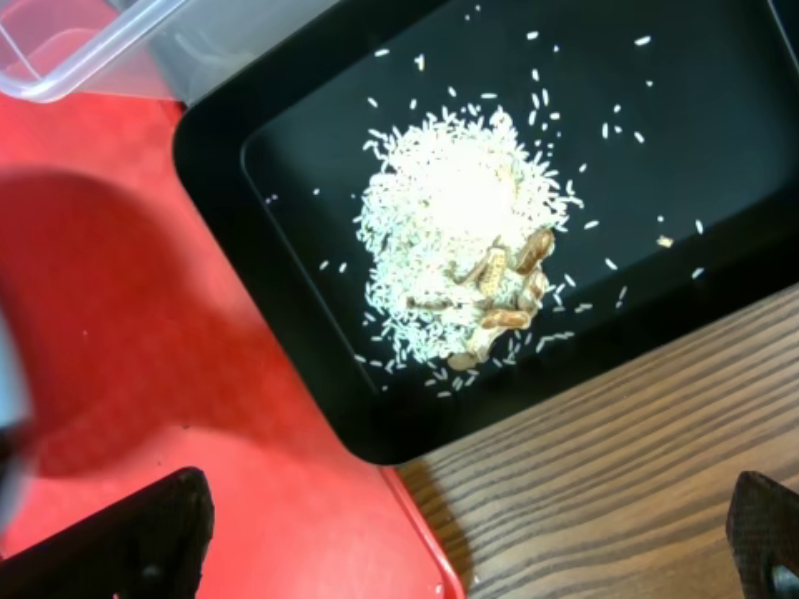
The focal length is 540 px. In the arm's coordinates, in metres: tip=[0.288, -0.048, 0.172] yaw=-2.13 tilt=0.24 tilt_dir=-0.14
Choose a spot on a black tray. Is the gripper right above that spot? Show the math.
Black tray: pixel (783, 157)
Spot straight below the gripper: (507, 297)
Offset right in the image ~ 0.122 m
Offset up in the image ~ 0.067 m
Image right, in the arm's axes = (cos(yaw), sin(yaw)) = (cos(-2.13), sin(-2.13)) = (-0.531, -0.848)
Image up, in the arm's axes = (-sin(yaw), cos(yaw)) = (0.848, -0.531)
Move = offset right * image right + offset up * image up = 0.122 * (-0.531, -0.848) + 0.067 * (0.848, -0.531) = (-0.008, -0.139) m
Target = tip + move = (0.288, -0.048) + (-0.008, -0.139) = (0.280, -0.187) m
Length of the move = sqrt((-0.008)**2 + (-0.139)**2) = 0.139 m
Lined up (within 0.02 m)? 0.139 >= 0.02, so no
